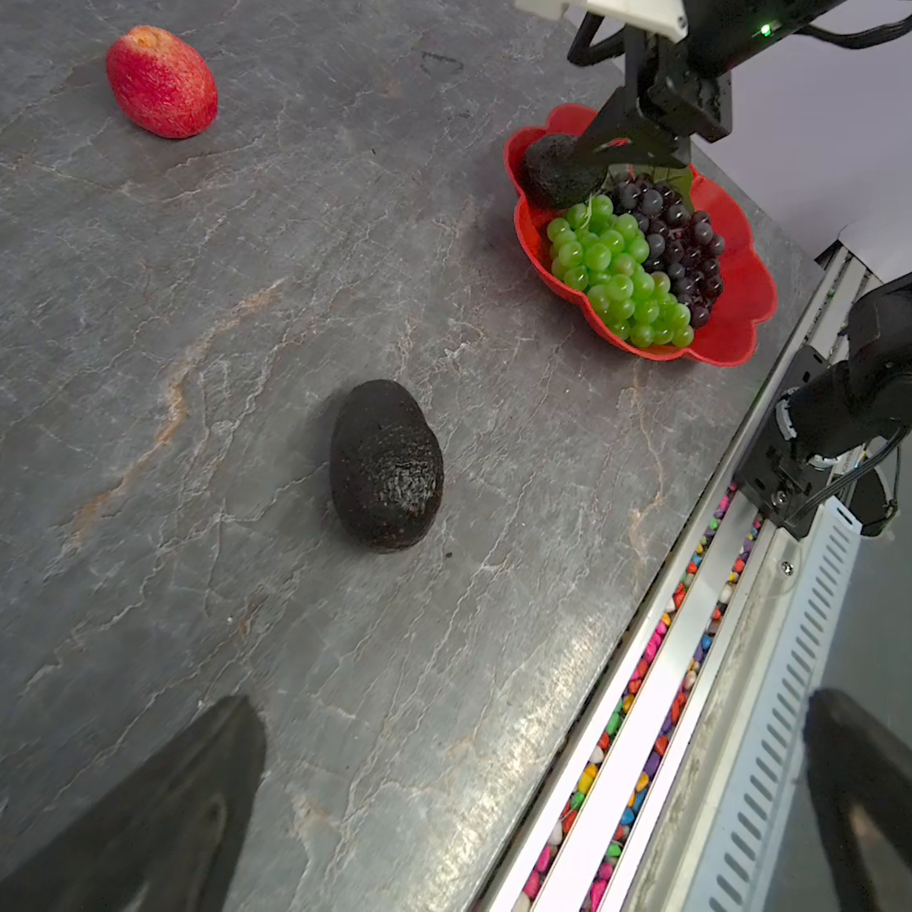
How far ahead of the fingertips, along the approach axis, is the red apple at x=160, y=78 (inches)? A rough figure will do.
About 12 in.
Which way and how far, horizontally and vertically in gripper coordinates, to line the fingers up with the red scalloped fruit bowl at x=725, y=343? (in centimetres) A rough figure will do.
Right 17 cm; down 6 cm.
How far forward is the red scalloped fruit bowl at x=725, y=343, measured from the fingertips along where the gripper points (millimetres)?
About 357 mm.
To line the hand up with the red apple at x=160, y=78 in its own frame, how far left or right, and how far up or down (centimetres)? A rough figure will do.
Left 21 cm; up 11 cm.
